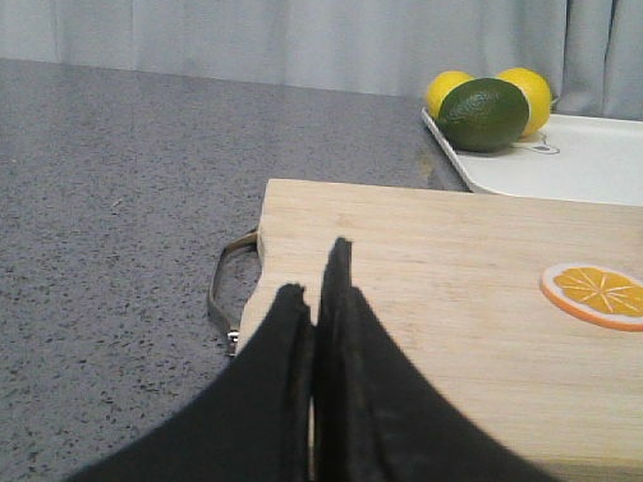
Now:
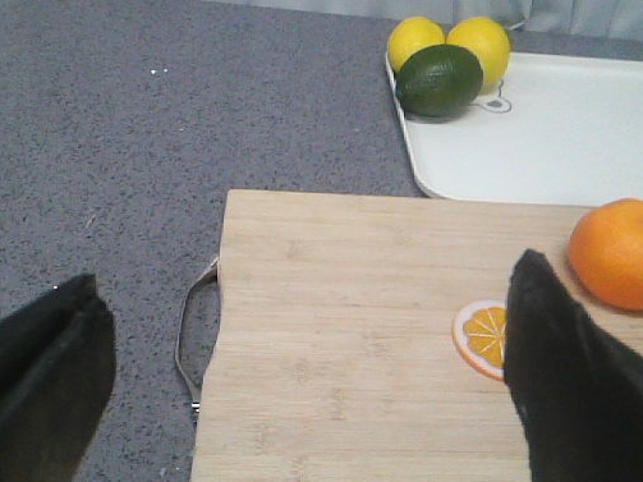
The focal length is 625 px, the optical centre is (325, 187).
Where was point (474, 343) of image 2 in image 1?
[571, 293]
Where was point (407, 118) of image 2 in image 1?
[452, 148]
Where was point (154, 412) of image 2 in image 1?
[180, 349]
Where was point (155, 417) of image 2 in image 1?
[181, 354]
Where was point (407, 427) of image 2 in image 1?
[503, 361]
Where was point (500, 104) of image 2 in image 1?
[547, 148]
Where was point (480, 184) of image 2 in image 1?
[540, 196]
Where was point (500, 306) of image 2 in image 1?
[593, 267]
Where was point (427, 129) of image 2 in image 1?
[475, 159]
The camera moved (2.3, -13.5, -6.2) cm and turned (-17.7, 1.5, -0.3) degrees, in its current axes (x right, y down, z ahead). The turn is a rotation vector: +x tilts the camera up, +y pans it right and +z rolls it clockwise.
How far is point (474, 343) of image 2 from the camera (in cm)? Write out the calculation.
Same point in image 1: (571, 293)
Lens distortion: small
With the camera's turn undone = (571, 293) rotated by (17.7, -1.5, 0.3) degrees = (551, 99)
Shift in y = 99 − 343 = -244 px
Pixels from centre = 99 − 187 = -88 px
Depth = (focal length × move down − pixels from centre × move ahead) ÷ shift = (625 × (-13.5) − (-88) × (-6.2)) ÷ (-244) = (-8437.5 − 545.6) ÷ (-244) = -8983.1 ÷ (-244) = 36.8 cm
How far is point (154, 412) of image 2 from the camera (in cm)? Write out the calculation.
Same point in image 1: (180, 349)
Lens distortion: small
With the camera's turn undone = (180, 349) rotated by (17.7, -1.5, 0.3) degrees = (167, 152)
Shift in y = 152 − 412 = -260 px
Pixels from centre = 152 − 187 = -35 px
Depth = (focal length × move down − pixels from centre × move ahead) ÷ shift = (625 × (-13.5) − (-35) × (-6.2)) ÷ (-260) = (-8437.5 − 217) ÷ (-260) = -8654.5 ÷ (-260) = 33.3 cm
